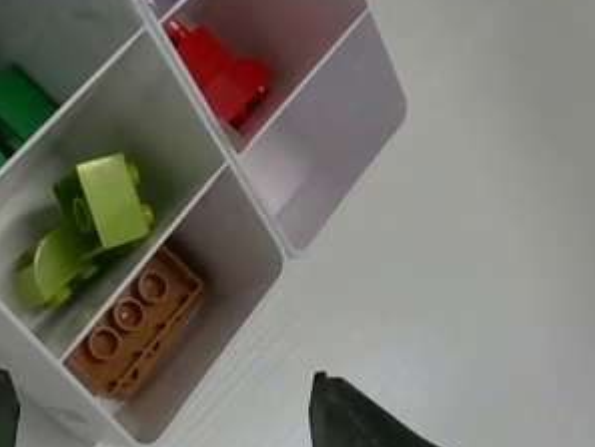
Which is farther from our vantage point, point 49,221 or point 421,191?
point 421,191

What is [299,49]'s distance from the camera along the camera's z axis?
0.359m

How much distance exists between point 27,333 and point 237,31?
20.3 cm

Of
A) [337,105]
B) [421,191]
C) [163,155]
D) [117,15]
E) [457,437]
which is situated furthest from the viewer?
[421,191]

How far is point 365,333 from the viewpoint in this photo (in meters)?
0.397

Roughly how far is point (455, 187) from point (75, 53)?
0.244 meters

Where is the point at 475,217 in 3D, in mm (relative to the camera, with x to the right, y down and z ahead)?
(97, -2, 453)

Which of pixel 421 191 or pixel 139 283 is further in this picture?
pixel 421 191

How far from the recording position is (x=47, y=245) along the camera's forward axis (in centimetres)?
28.9

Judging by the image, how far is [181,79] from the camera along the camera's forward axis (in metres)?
0.258

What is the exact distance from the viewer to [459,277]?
43.7 cm

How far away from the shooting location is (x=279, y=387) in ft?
1.199

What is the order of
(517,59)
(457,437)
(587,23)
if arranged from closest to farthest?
(457,437) < (517,59) < (587,23)

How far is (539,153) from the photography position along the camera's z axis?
490 millimetres

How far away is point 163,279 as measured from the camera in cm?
32.2

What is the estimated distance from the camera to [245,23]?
0.367 meters

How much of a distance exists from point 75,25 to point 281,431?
20.2 centimetres

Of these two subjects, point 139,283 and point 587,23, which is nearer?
point 139,283

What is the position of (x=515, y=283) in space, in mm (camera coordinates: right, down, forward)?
(121, 35, 457)

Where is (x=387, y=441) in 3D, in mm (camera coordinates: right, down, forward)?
(12, 30, 106)

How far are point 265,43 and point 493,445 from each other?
23.8 centimetres

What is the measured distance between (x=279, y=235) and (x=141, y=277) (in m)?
0.062

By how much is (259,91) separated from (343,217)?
8.5cm
